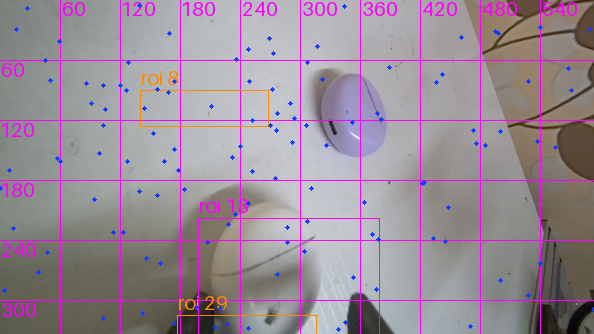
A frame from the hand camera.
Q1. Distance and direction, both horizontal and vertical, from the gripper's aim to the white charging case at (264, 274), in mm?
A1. Shift 5 mm left and 13 mm up.

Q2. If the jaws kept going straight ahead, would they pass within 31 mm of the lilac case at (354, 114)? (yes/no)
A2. No.

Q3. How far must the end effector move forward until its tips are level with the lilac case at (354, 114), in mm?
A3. 81 mm or so.

